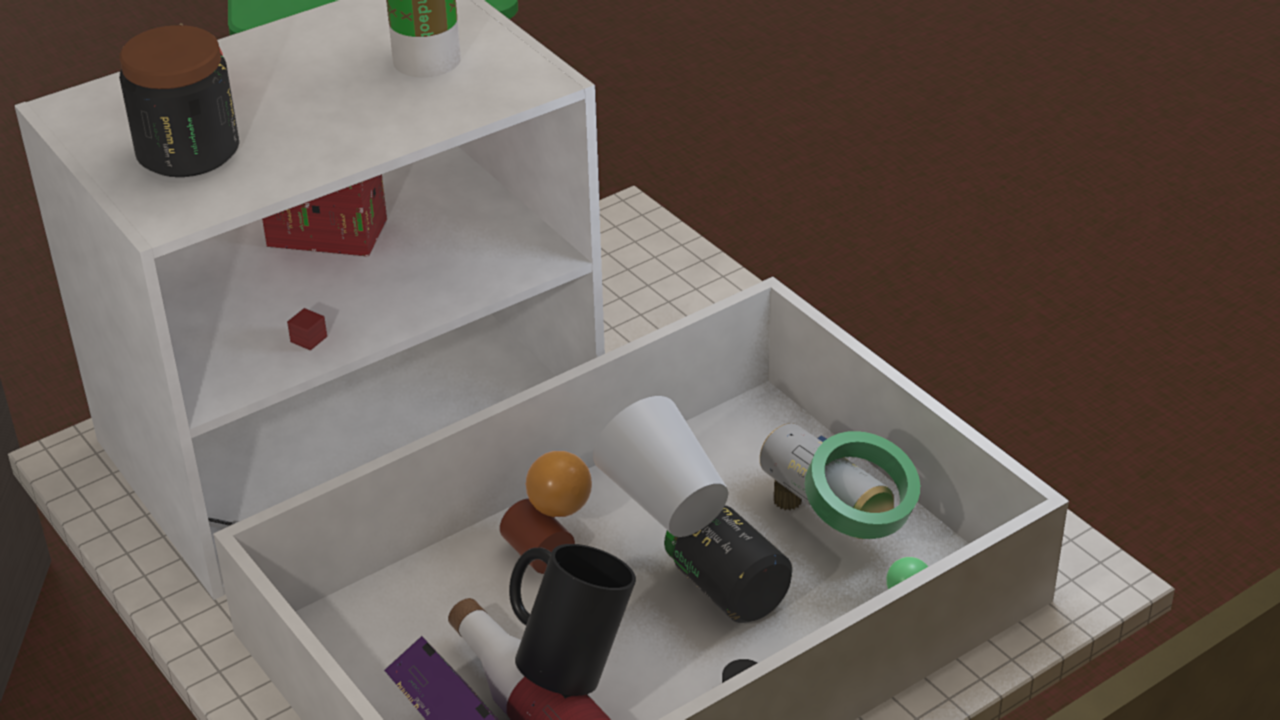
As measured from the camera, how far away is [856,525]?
1757 mm

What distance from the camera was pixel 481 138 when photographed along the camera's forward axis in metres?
1.98

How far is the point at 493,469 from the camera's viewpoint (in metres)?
1.86

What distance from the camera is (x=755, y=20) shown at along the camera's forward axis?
3.97 metres

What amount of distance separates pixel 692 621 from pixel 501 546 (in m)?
0.20

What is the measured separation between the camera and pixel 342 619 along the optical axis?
1.79 metres

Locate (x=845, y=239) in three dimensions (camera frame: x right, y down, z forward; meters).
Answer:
(0.342, -0.201, 3.391)

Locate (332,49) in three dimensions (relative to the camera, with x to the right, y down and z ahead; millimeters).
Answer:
(-274, -277, 1816)

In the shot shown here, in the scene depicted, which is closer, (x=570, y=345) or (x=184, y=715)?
(x=570, y=345)

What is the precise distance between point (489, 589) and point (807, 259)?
5.344 ft

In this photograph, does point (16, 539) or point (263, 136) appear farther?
point (16, 539)

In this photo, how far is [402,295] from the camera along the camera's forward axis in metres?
1.84

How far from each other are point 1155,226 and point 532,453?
5.992 feet

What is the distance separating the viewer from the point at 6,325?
3251 millimetres

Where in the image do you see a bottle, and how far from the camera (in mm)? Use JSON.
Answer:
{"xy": [506, 673], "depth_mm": 1666}

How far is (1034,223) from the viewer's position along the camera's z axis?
3.42 m

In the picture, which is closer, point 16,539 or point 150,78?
point 150,78

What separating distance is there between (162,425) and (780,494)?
22.04 inches
